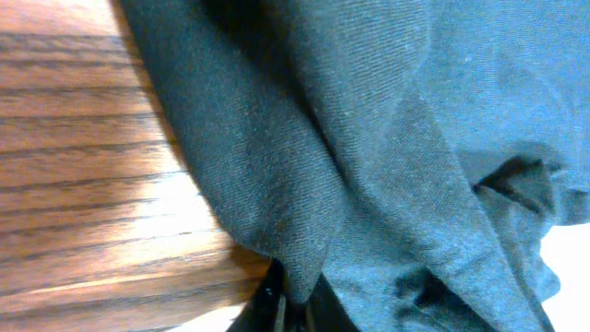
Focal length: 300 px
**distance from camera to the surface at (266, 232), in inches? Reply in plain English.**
In camera coordinates, the surface at (266, 232) has a depth of 3.2 inches.

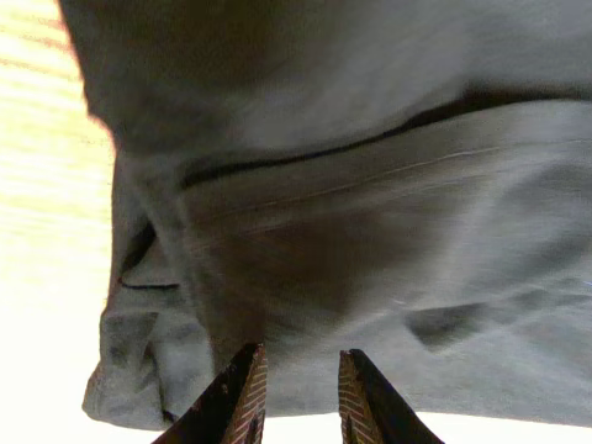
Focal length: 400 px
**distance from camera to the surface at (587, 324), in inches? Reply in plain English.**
In camera coordinates, the surface at (587, 324) has a depth of 7.3 inches.

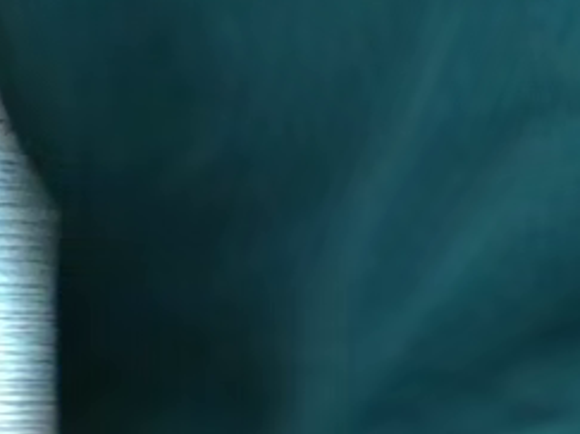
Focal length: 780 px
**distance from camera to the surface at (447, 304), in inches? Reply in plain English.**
In camera coordinates, the surface at (447, 304) has a depth of 8.5 inches.

